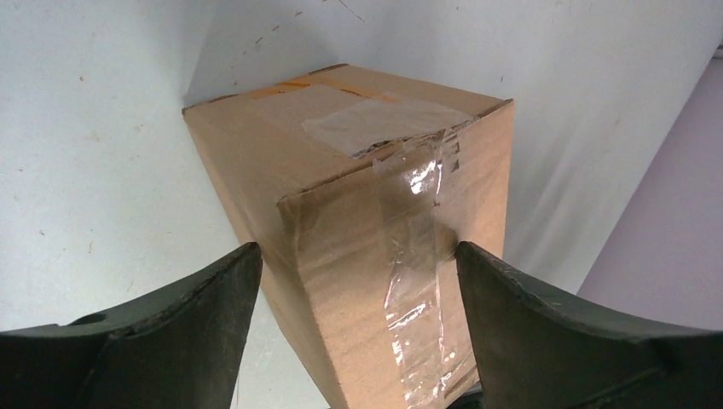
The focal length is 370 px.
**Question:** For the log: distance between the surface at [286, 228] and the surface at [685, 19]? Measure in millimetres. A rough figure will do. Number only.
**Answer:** 698

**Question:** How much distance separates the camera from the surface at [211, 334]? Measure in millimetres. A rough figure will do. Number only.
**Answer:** 100

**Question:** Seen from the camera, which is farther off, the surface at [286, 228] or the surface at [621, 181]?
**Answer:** surface at [621, 181]

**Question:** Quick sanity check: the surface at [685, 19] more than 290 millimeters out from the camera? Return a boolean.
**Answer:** true

